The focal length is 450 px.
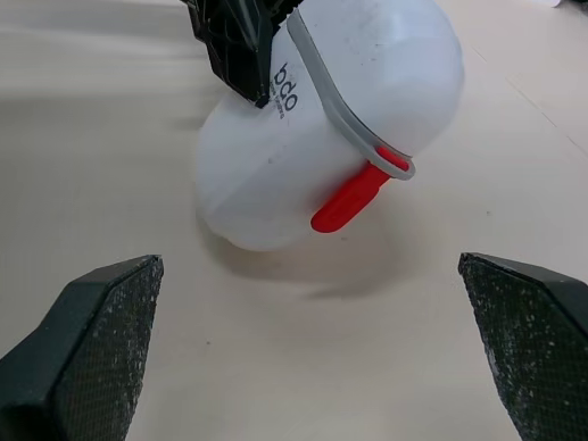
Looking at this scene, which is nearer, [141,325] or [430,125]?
[141,325]

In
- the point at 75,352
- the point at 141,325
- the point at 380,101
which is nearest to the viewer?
the point at 75,352

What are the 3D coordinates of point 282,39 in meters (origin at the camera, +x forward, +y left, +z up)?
(0.153, 0.004, 0.062)

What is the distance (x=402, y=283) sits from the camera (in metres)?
0.183

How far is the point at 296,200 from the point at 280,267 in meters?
0.042

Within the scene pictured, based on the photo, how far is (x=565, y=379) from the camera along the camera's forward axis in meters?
0.069

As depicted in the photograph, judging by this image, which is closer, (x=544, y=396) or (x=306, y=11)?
(x=544, y=396)

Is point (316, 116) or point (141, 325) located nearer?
point (141, 325)

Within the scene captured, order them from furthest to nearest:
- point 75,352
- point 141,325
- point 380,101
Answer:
point 380,101 > point 141,325 > point 75,352

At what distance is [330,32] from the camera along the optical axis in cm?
14.1

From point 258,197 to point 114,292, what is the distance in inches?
3.41

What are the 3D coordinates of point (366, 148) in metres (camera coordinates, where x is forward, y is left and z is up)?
(0.135, -0.022, 0.021)

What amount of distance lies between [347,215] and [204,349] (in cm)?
6.8

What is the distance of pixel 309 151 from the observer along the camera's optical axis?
5.57 inches

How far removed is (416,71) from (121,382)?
0.110 metres

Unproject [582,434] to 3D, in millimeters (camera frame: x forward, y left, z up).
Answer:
(65, -42, -31)

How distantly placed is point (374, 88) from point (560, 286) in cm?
7.6

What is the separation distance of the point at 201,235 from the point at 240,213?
39 mm

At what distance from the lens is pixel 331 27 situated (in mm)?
141

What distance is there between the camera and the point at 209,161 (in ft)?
0.552

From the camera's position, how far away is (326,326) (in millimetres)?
169

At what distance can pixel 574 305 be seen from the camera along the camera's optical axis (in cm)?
7.1

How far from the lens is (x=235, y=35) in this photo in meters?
0.161
